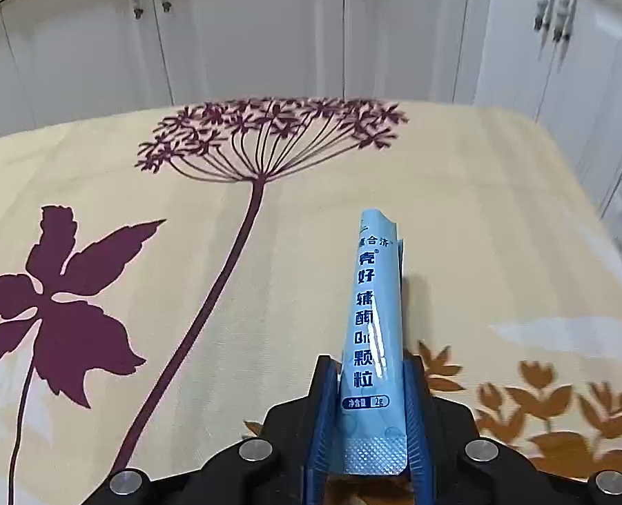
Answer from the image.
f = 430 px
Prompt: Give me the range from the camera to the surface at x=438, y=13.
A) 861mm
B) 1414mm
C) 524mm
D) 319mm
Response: A

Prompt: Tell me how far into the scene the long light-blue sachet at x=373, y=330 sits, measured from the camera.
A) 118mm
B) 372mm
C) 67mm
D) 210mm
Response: A

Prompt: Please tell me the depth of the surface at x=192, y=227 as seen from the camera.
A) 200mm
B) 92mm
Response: A

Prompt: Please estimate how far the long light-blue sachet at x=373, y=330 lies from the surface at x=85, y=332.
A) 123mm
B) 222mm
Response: A

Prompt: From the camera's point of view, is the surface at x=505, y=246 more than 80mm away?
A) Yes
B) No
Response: A

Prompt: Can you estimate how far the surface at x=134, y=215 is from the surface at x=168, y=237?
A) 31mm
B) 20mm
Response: A

